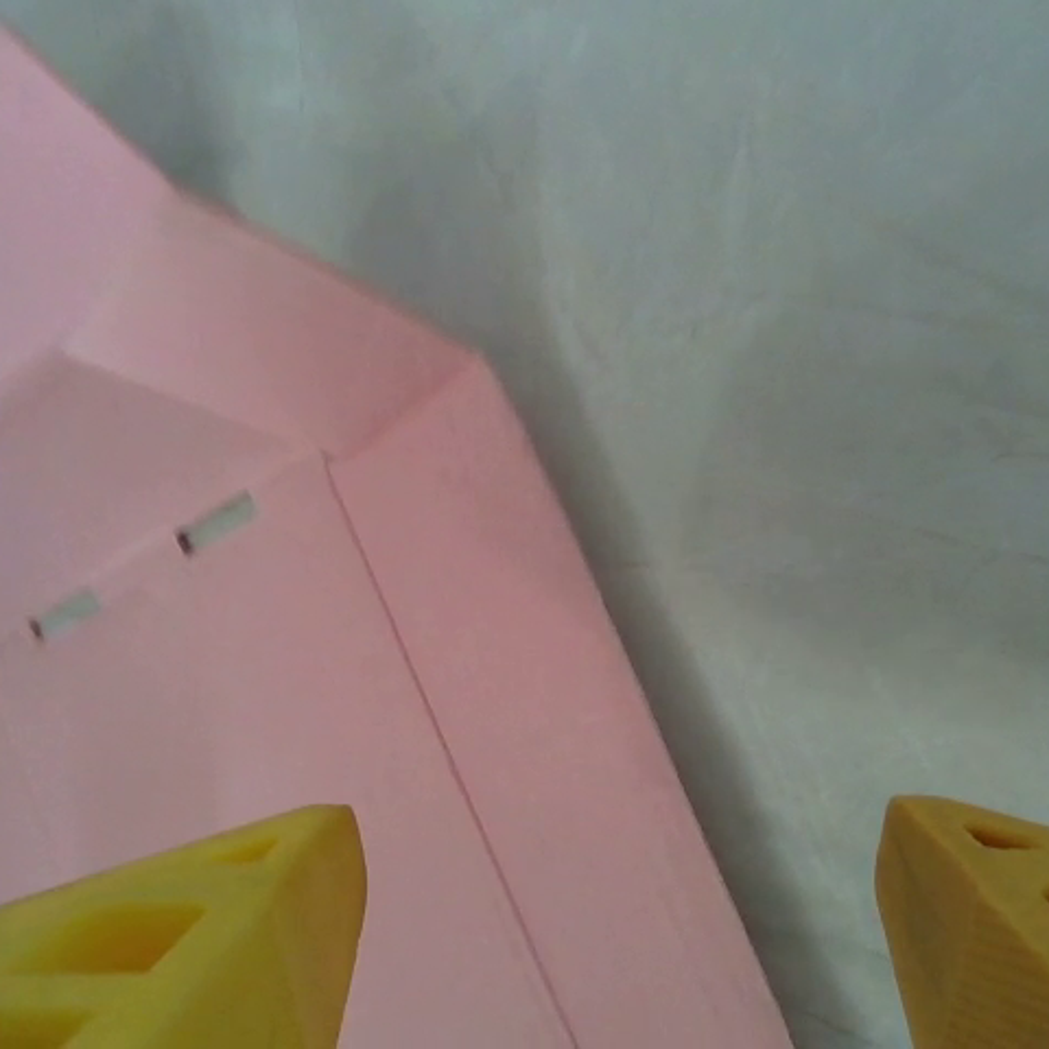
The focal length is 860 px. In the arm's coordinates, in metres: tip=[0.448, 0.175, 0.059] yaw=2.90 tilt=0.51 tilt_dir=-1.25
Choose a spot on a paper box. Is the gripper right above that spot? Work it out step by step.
Paper box: pixel (245, 700)
Going straight down, the gripper lands at: (694, 744)
Gap right in the picture ≈ -0.086 m
Gap up in the picture ≈ 0.001 m
Picture right, in the arm's axes = (cos(yaw), sin(yaw)) = (cos(2.90), sin(2.90)) = (-0.971, 0.239)
Picture up, in the arm's axes = (-sin(yaw), cos(yaw)) = (-0.239, -0.971)
Move = gap right × picture right + gap up × picture up = -0.086 × (-0.971, 0.239) + 0.001 × (-0.239, -0.971) = (0.083, -0.022) m
Goal = tip + move = (0.448, 0.175) + (0.083, -0.022) = (0.531, 0.153) m
Length of the move = √(0.083² + (-0.022)²) = 0.086 m
Lined up (within 0.02 m)? 0.086 ≥ 0.02, so no
